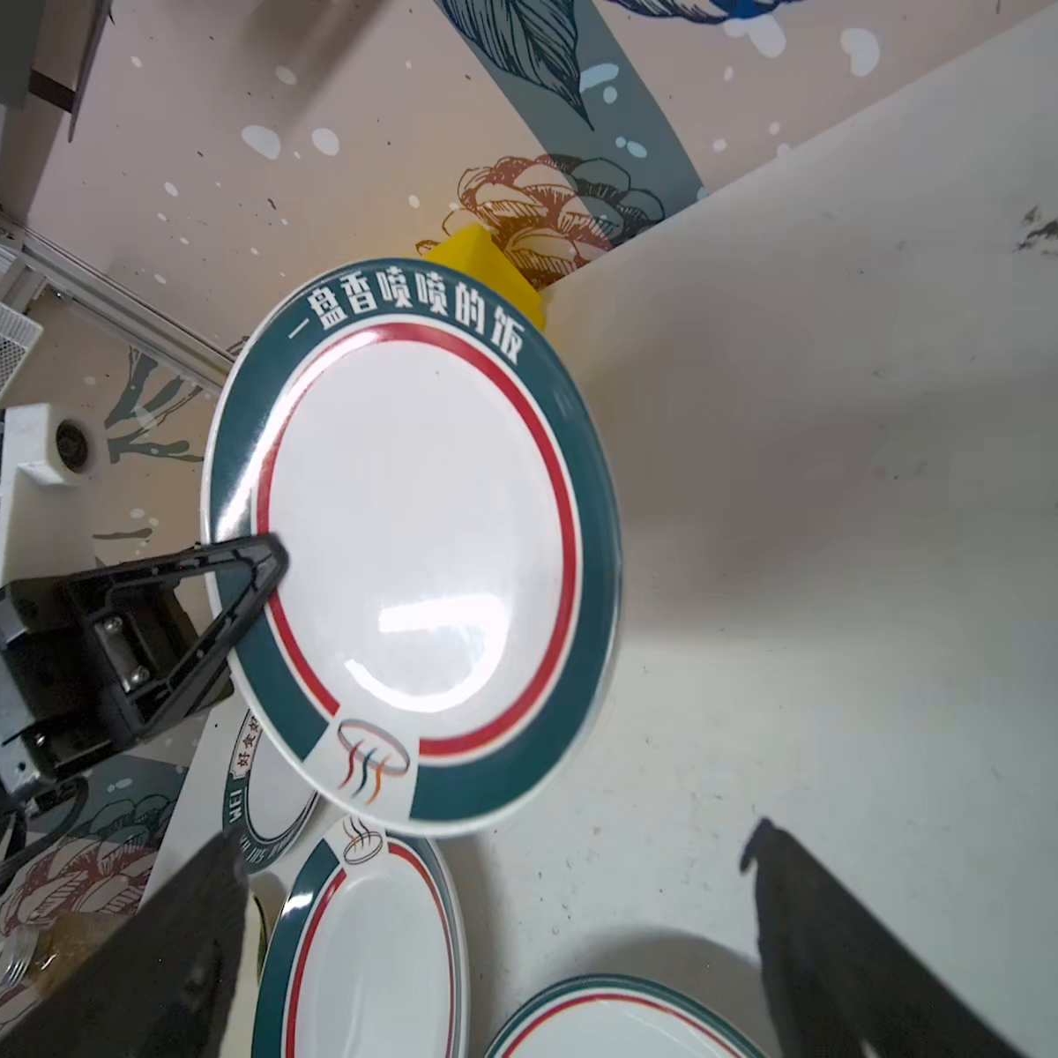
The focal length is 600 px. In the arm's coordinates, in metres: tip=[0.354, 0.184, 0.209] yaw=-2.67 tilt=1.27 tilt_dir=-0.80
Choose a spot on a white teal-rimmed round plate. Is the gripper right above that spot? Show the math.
White teal-rimmed round plate: at (401, 431)
Where the gripper would land: (885, 947)
Offset right in the picture ≈ -0.048 m
Offset up in the picture ≈ 0.131 m
Picture right, in the arm's axes = (cos(yaw), sin(yaw)) = (cos(-2.67), sin(-2.67)) = (-0.891, -0.454)
Picture up, in the arm's axes = (-sin(yaw), cos(yaw)) = (0.454, -0.891)
Move = offset right · picture right + offset up · picture up = -0.048 · (-0.891, -0.454) + 0.131 · (0.454, -0.891) = (0.102, -0.095) m
Target = tip + move = (0.354, 0.184) + (0.102, -0.095) = (0.456, 0.089) m
Length of the move = √(0.102² + (-0.095)²) = 0.139 m
Lined up (within 0.02 m)? 0.139 ≥ 0.02, so no
